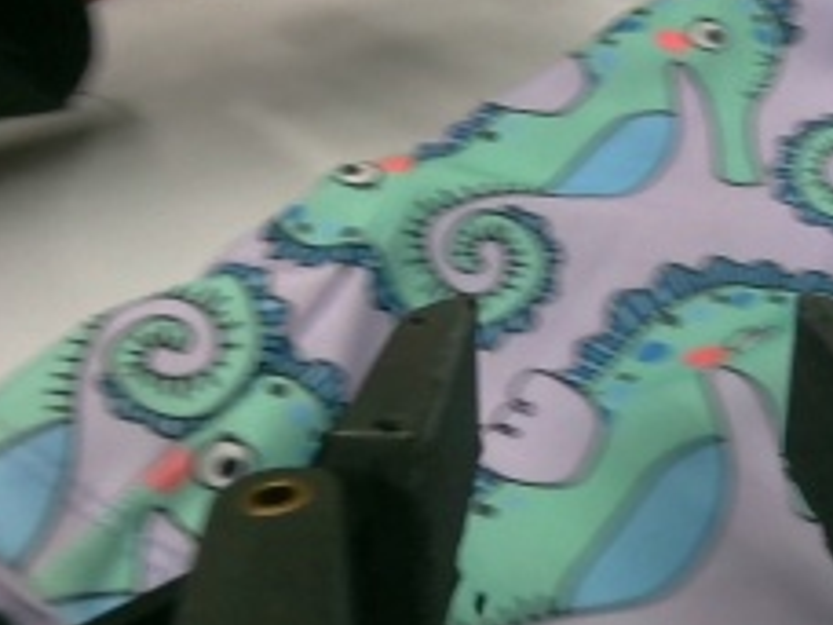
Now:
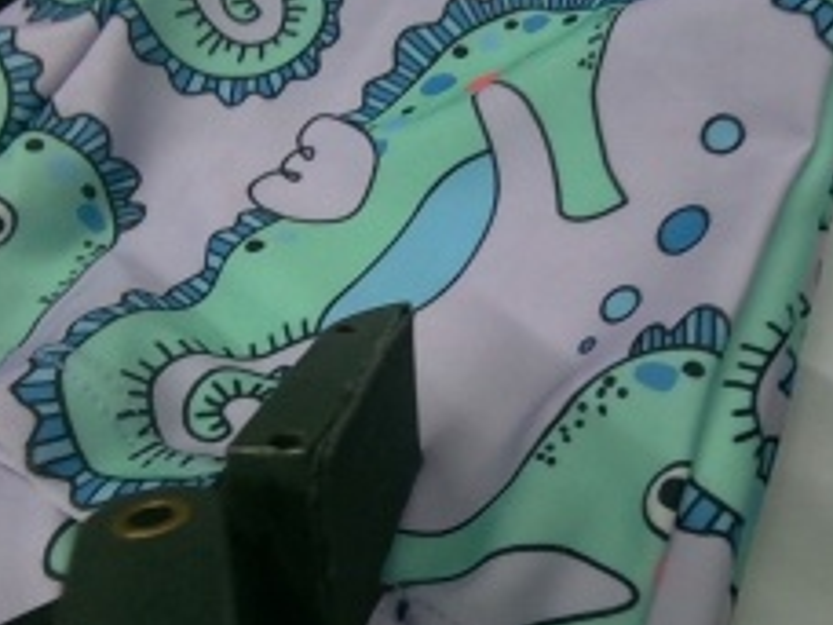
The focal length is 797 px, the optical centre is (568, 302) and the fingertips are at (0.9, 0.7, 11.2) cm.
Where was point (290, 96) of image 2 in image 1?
[506, 349]
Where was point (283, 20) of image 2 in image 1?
[503, 274]
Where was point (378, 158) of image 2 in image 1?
[604, 427]
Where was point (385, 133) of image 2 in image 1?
[611, 401]
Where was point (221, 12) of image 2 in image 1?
[446, 263]
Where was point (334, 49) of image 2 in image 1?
[549, 305]
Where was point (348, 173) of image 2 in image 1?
[568, 435]
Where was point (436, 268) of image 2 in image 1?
[669, 553]
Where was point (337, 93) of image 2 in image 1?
[550, 349]
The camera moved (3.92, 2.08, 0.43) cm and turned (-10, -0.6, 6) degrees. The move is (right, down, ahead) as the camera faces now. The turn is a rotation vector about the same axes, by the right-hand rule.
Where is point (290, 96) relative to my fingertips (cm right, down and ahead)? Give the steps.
In image 1: (506, 349)
Lens distortion: small
Corrected for the turn = (506, 349) rotated by (10, 0.6, -6) degrees = (512, 216)
Shift in x = 512 - 290 = 222 px
Pixels from centre = 512 - 568 = -56 px
Depth = (focal length * move right - pixels from centre * move ahead) / shift = (797 * 3.92 - (-56) * 0.43) / 222 = (3124.24 - (-24.08)) / 222 = 3148.32 / 222 = 14.2 cm
Right of the camera = (x - centre x) * depth / focal length = (290 - 568) * 14.2 / 797 = -5.0 cm
Down from the camera = (y - centre y) * depth / focal length = (96 - 302) * 14.2 / 797 = -3.7 cm
Offset = (right, down, depth) - fingertips = (-5.0, -3.7, 14.2) - (0.9, 0.7, 11.2) = (-5.9, -4.4, 3.0) cm
Between the fingers? no
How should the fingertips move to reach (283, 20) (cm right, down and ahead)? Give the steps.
In image 1: (503, 274)
Lens distortion: small
Corrected for the turn = (503, 274) rotated by (10, 0.6, -6) degrees = (500, 139)
Shift in x = 500 - 283 = 217 px
Pixels from centre = 500 - 568 = -68 px
Depth = (focal length * move right - pixels from centre * move ahead) / shift = (797 * 3.92 - (-68) * 0.43) / 217 = (3124.24 - (-29.24)) / 217 = 3153.48 / 217 = 14.5 cm
Right of the camera = (x - centre x) * depth / focal length = (283 - 568) * 14.5 / 797 = -5.2 cm
Down from the camera = (y - centre y) * depth / focal length = (20 - 302) * 14.5 / 797 = -5.1 cm
Offset = (right, down, depth) - fingertips = (-5.2, -5.1, 14.5) - (0.9, 0.7, 11.2) = (-6.1, -5.8, 3.3) cm
Between the fingers? no
